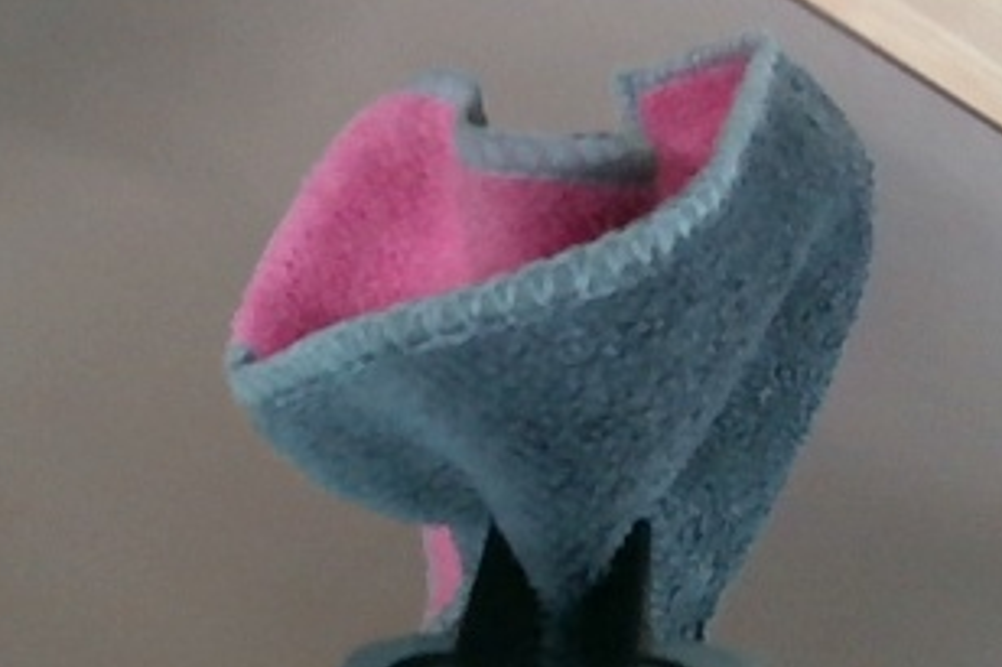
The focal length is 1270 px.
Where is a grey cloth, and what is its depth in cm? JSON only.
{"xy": [590, 392], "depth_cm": 14.0}
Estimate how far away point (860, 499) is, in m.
0.538
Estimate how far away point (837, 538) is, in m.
0.542
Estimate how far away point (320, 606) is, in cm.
49.4
